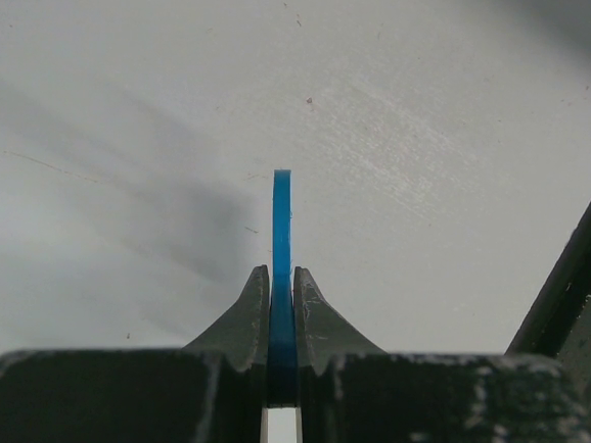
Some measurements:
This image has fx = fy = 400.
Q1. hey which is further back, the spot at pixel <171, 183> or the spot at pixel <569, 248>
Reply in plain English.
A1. The spot at pixel <569, 248> is farther.

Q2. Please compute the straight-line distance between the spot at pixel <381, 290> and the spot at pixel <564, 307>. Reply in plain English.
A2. Looks like 17.0cm.

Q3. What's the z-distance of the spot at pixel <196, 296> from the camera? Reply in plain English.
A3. Roughly 29.0cm.

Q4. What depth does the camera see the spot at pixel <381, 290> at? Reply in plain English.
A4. Approximately 31.4cm.

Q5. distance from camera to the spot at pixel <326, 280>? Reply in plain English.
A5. Depth: 30.6cm.

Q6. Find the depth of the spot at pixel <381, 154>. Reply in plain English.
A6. About 30.7cm from the camera.

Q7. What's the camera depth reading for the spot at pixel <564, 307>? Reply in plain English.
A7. 34.4cm from the camera.

